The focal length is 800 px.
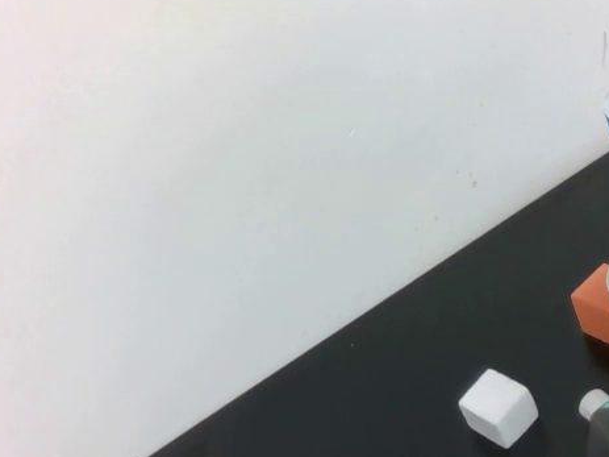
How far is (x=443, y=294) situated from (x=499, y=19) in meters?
0.227

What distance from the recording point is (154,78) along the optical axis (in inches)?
21.96

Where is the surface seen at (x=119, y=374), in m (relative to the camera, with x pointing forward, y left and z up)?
(0.633, 0.145, -0.115)

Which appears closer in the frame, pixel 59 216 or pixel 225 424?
pixel 59 216

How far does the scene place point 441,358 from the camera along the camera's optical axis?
1.987ft

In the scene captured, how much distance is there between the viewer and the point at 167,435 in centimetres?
67.2

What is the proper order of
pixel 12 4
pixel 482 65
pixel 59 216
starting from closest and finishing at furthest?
pixel 12 4
pixel 59 216
pixel 482 65

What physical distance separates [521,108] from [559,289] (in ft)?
0.544

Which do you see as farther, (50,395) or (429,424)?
(50,395)

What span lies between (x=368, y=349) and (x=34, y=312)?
25.8cm

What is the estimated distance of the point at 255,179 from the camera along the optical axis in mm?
614

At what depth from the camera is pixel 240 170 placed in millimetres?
606

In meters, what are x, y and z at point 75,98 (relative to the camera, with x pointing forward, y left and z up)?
(0.543, 0.150, 0.086)

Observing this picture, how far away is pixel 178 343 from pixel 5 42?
256 mm

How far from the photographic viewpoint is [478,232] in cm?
71.4

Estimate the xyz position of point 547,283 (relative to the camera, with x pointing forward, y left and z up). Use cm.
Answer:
(62.1, -19.1, -4.3)

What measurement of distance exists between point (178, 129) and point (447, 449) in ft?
0.954

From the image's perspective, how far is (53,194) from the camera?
56.2cm

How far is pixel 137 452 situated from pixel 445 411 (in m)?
0.267

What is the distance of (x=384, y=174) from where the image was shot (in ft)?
2.148

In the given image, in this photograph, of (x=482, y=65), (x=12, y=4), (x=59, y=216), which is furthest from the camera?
(x=482, y=65)

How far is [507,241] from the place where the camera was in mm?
688

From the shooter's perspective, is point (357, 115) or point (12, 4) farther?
point (357, 115)
